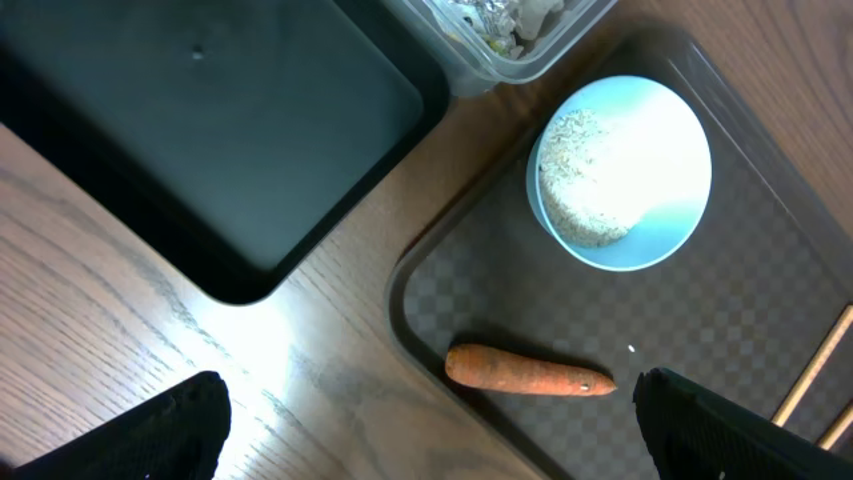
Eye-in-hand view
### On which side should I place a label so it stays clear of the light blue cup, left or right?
left

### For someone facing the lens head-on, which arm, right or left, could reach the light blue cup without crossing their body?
left

